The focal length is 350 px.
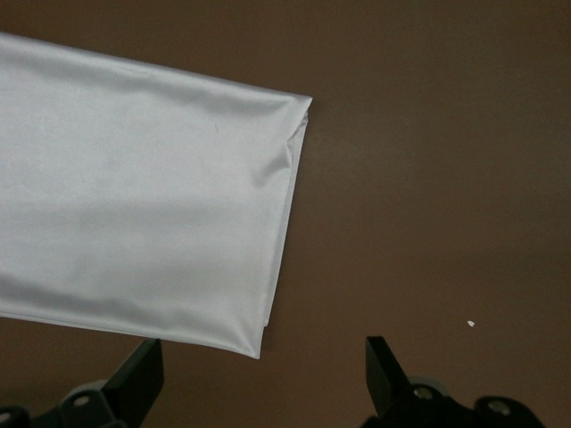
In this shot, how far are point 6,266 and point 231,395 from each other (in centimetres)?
33.8

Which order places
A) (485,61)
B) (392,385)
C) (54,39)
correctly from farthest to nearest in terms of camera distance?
1. (485,61)
2. (54,39)
3. (392,385)

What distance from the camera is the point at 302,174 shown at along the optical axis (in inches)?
17.99

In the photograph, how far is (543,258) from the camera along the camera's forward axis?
1.610ft

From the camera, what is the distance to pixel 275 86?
0.443 metres

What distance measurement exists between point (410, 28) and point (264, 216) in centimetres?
31.1

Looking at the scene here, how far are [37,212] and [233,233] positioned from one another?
0.248 metres

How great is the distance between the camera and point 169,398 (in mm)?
475

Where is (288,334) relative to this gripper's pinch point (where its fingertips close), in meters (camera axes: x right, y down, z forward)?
(0.012, 0.105, 0.313)

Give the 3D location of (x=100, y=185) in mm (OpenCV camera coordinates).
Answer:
(-238, -39, 436)

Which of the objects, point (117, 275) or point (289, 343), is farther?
point (289, 343)

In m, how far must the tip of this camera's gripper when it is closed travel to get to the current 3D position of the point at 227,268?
0.299

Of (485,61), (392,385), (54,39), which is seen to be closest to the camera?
(392,385)

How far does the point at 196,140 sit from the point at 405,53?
0.967 feet

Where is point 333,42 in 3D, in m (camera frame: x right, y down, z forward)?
(0.059, -0.223, 0.443)

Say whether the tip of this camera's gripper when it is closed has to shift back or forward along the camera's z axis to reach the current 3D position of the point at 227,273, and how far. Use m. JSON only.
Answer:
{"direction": "forward", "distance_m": 0.291}

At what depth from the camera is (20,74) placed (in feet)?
1.371

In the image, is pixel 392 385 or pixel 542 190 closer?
pixel 392 385

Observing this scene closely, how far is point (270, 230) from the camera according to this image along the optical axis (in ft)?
1.492

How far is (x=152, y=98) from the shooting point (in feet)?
1.409

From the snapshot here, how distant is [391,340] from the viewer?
0.488m

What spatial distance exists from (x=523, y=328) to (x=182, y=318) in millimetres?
486

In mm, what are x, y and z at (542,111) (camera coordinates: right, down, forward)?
(349, -144, 470)

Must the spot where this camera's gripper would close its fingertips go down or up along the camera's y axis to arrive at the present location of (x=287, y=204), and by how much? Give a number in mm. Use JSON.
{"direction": "up", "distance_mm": 74}

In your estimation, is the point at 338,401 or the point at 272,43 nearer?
the point at 272,43

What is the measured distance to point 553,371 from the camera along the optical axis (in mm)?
508

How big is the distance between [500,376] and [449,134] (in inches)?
14.29
